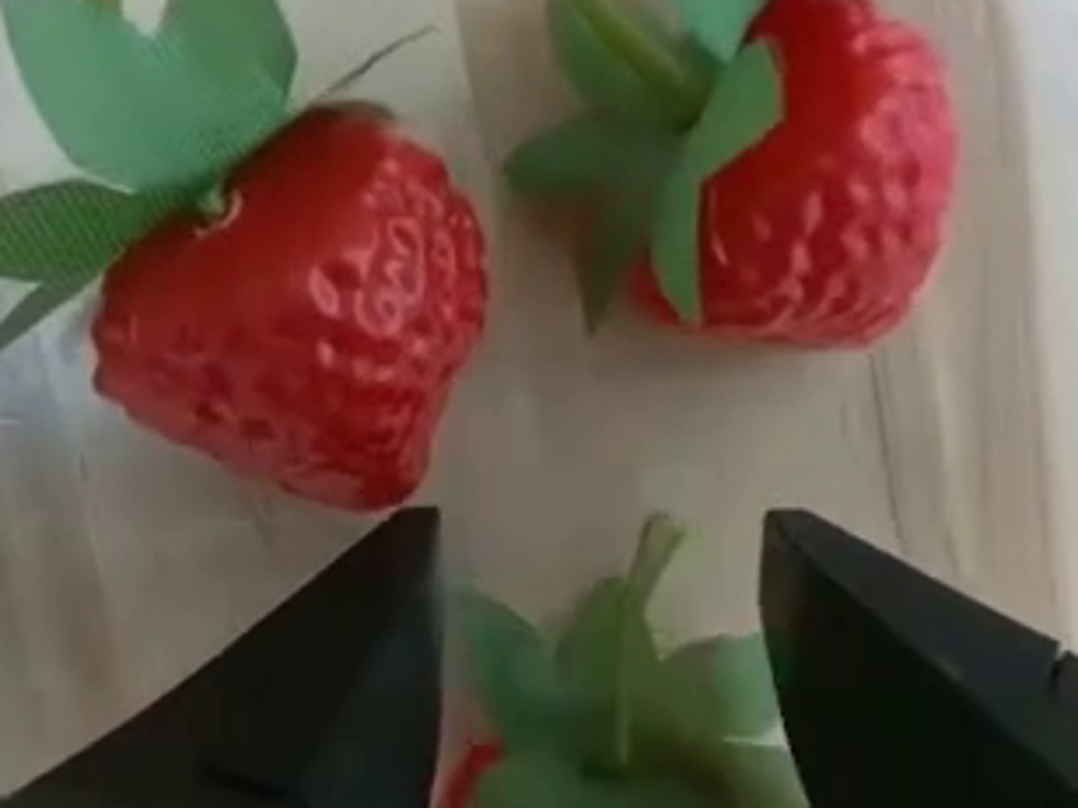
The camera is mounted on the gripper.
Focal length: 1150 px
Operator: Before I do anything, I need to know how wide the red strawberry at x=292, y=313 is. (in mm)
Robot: 25mm.
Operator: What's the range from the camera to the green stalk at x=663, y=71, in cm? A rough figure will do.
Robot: 9cm.
